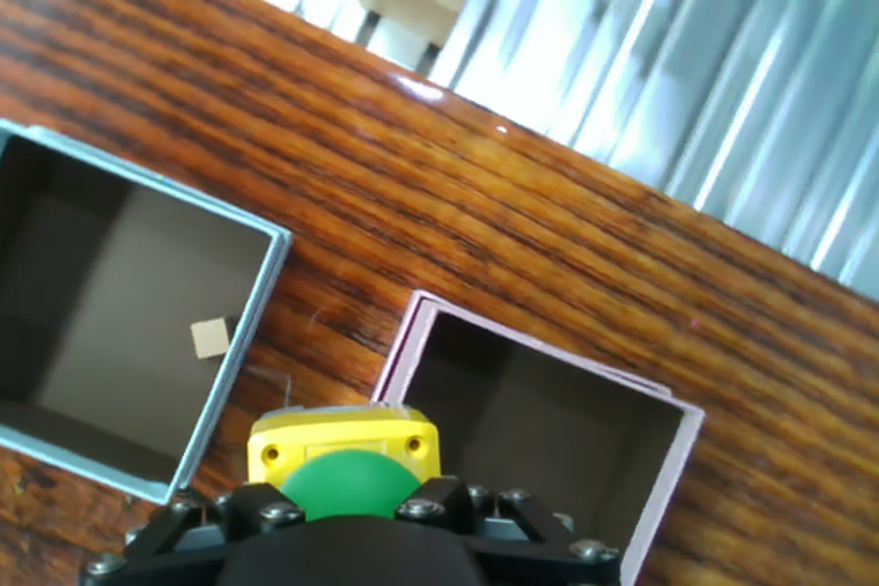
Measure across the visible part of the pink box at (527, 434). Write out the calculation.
True span ≈ 16.1 cm
Endpoints: (381, 372), (670, 496)
Span in the image = √((670 − 381)² + (496 − 372)²) = 314 px
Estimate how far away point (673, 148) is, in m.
0.436
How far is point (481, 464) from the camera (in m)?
0.426
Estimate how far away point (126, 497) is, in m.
0.429
